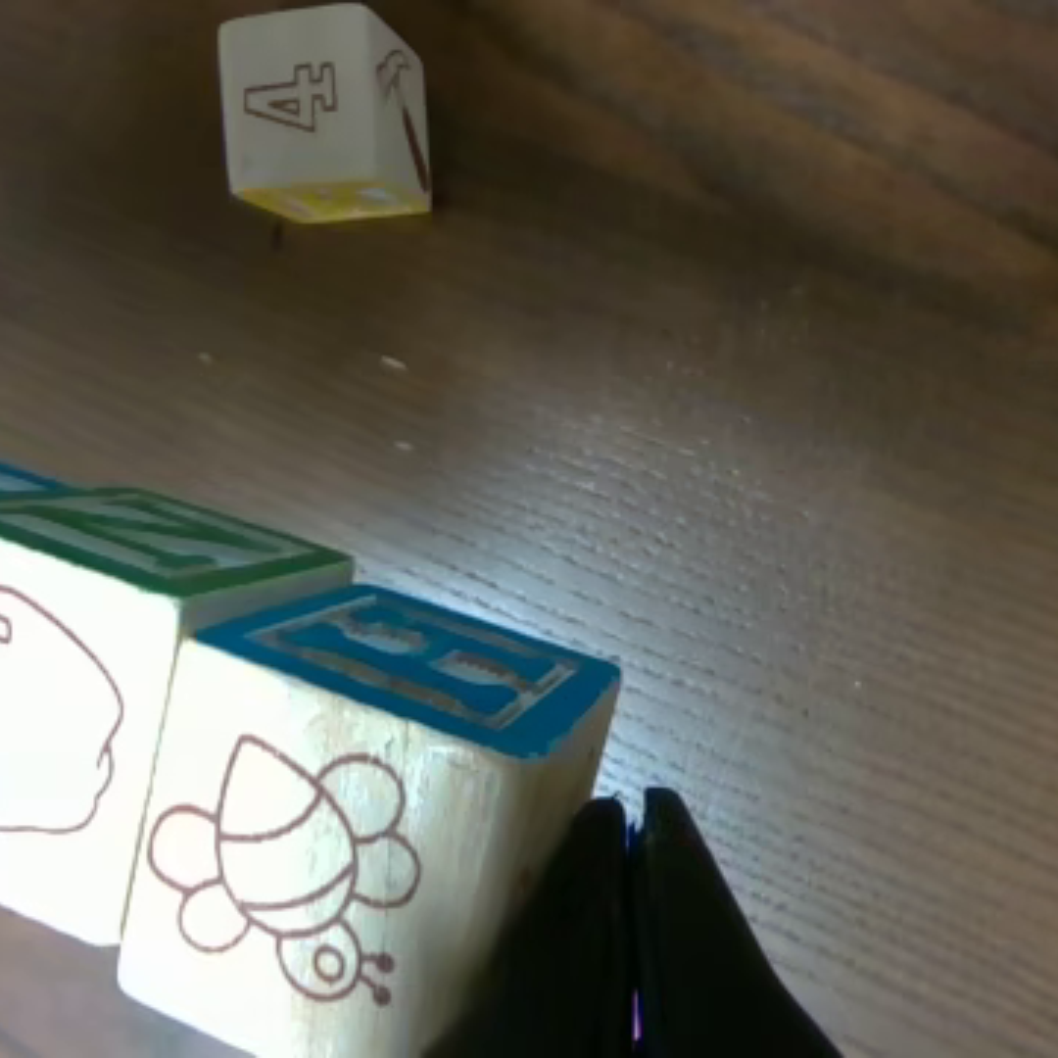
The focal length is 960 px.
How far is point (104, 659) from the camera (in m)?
0.082
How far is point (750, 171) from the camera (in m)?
0.185
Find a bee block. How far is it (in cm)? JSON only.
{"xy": [389, 730], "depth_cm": 7.7}
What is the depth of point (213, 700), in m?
0.080
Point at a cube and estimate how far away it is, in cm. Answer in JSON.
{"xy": [321, 74], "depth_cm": 16.5}
